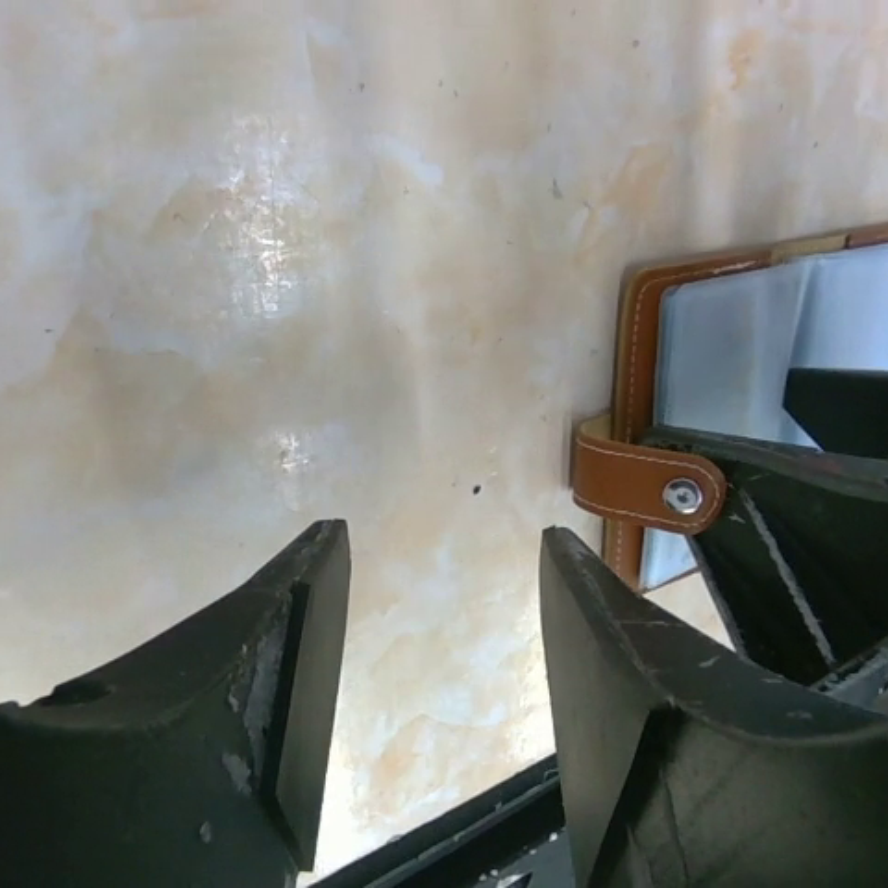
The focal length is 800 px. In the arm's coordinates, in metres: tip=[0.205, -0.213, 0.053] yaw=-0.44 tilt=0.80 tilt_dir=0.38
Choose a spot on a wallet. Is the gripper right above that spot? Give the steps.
Wallet: at (750, 313)
Where the gripper would land: (335, 483)
Gap right in the picture ≈ 0.133 m
Gap up in the picture ≈ 0.028 m
Picture right, in the arm's axes = (cos(yaw), sin(yaw)) = (cos(-0.44), sin(-0.44)) = (0.905, -0.426)
Picture up, in the arm's axes = (-sin(yaw), cos(yaw)) = (0.426, 0.905)
Move = gap right * picture right + gap up * picture up = 0.133 * (0.905, -0.426) + 0.028 * (0.426, 0.905) = (0.132, -0.031) m
New position = tip + move = (0.205, -0.213) + (0.132, -0.031) = (0.337, -0.244) m
Distance to move = sqrt(0.132^2 + (-0.031)^2) = 0.136 m
Lined up (within 0.02 m)? 0.136 >= 0.02, so no
